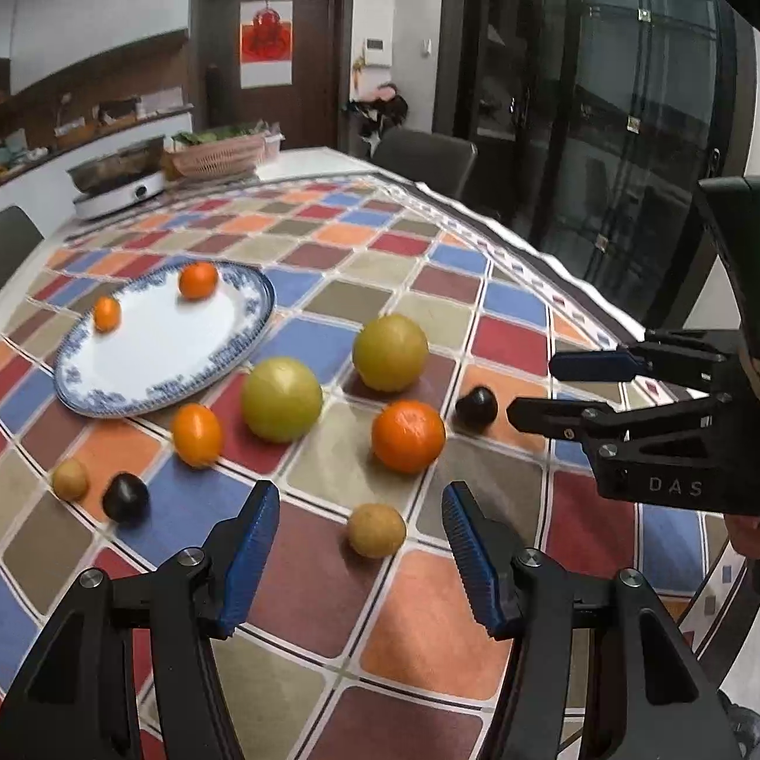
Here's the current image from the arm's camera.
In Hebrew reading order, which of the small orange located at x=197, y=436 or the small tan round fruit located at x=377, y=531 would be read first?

The small tan round fruit.

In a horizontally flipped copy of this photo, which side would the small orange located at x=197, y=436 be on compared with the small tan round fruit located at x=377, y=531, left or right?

Right.

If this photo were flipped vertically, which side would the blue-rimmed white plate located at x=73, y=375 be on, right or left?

Left.

